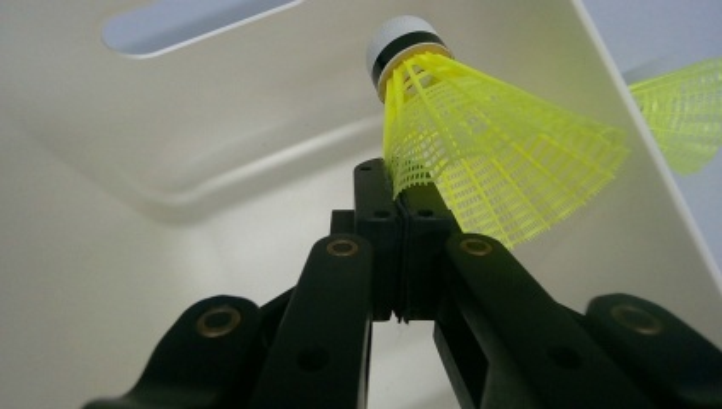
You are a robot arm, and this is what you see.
point (269, 217) depth beyond point (227, 62) (metres): 0.06
depth to point (194, 186) (metres): 0.23
viewer distance to point (334, 104) (metres): 0.23
point (334, 104) to point (649, 104) dist (metres): 0.18
viewer distance to point (319, 133) (metres): 0.23
spatial distance point (194, 186) to point (269, 217) (metres): 0.05
measured depth of point (649, 104) (metres): 0.21
